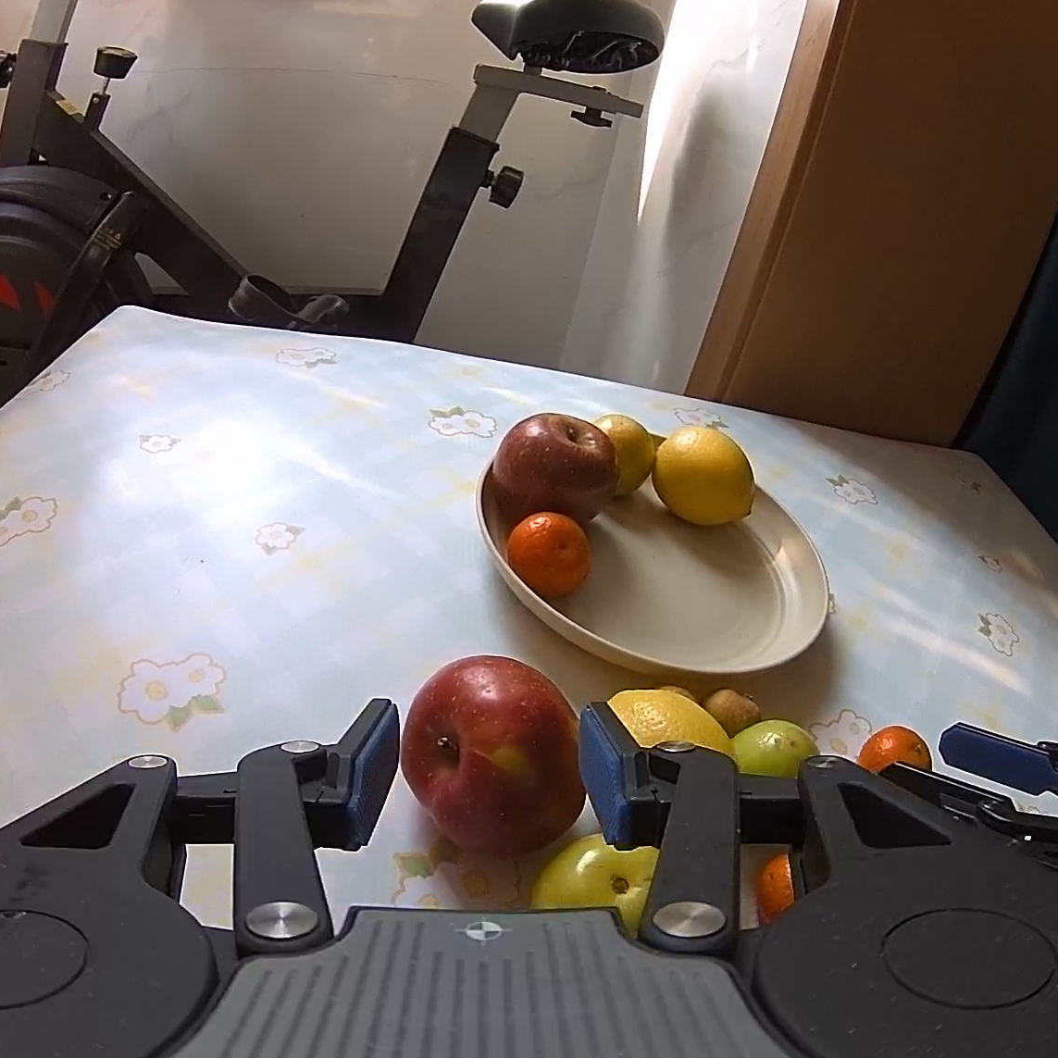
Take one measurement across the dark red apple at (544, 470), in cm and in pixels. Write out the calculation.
Physical size ≈ 6.3 cm
Opposite edges: (490, 472), (615, 468)
Size in pixels = √((615 - 490)² + (472 - 468)²) = 125 px
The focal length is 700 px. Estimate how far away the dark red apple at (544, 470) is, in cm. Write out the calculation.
Depth = focal length · physical size / size in pixels = 700 · 6.3 / 125 = 35.3 cm
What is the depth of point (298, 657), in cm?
28.1
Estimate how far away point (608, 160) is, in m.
0.973
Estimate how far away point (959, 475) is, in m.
0.572
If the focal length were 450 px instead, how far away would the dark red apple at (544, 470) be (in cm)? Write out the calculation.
Depth = focal length · physical size / size in pixels = 450 · 6.3 / 125 = 22.7 cm
